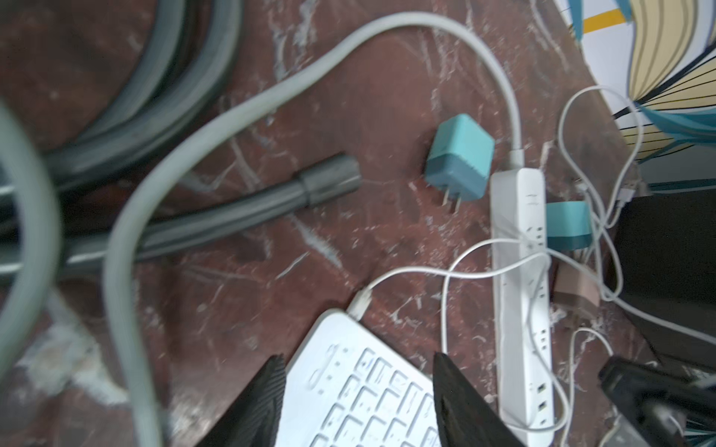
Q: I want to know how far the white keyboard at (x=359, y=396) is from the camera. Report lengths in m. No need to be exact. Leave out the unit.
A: 0.15
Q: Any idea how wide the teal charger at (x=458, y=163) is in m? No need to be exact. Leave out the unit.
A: 0.04
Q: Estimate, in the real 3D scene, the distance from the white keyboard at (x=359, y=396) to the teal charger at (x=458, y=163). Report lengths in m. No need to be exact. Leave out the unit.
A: 0.15
